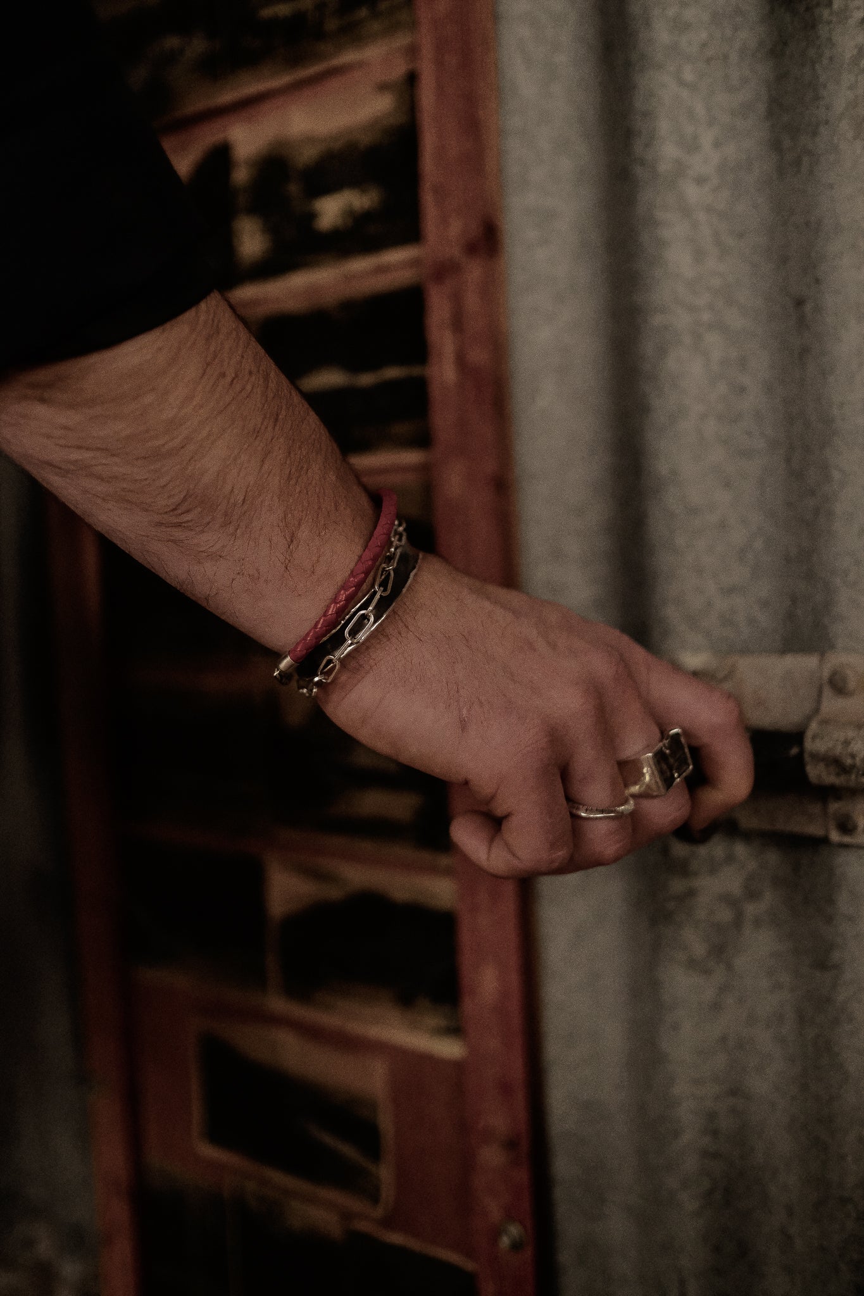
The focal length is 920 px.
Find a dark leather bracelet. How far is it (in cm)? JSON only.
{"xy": [352, 625], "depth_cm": 30.4}
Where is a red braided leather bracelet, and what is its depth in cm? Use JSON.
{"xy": [351, 581], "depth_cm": 30.5}
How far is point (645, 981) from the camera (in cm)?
43.0
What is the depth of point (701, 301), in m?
0.387
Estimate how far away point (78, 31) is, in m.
0.265
